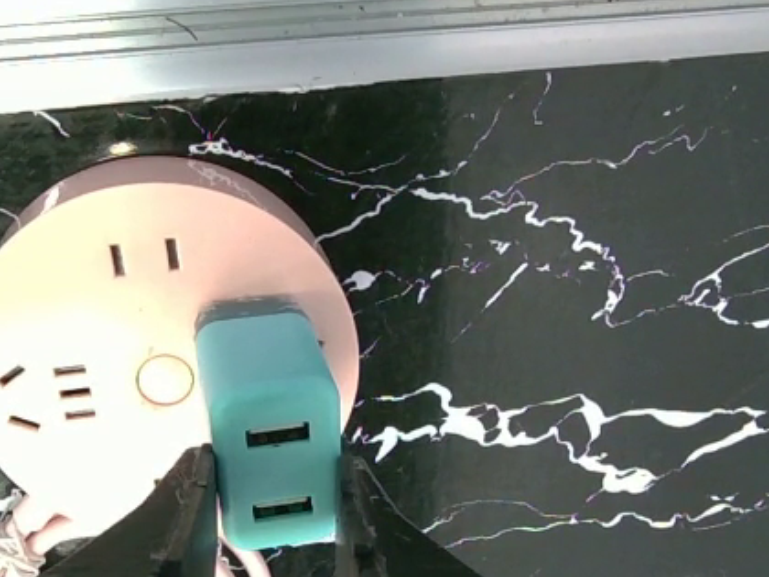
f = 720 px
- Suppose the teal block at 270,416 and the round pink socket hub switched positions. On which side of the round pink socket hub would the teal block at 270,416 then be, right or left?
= left
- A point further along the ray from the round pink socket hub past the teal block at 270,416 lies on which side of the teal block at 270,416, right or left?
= right
